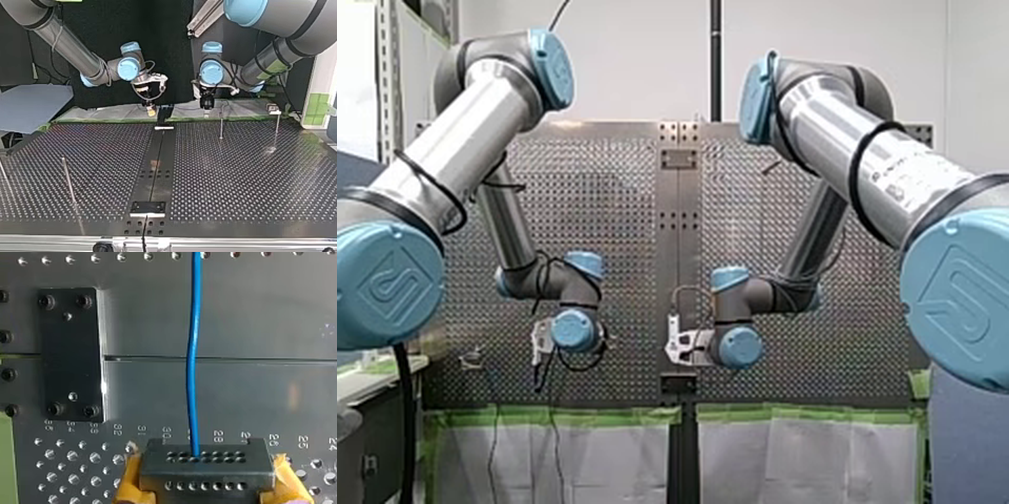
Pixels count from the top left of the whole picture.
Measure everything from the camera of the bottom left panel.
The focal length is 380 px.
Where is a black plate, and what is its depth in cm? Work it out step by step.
Location: (71, 352)
Endpoints: (67, 289), (72, 421)
Apparent size = √((72 − 67)² + (421 − 289)²) = 132 px
Physical size ≈ 9.8 cm
Depth = focal length × physical size / apparent size = 380 × 9.8 / 132 = 28.2 cm
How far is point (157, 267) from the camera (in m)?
0.264
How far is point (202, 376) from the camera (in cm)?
27.3
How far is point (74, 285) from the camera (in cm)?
28.1
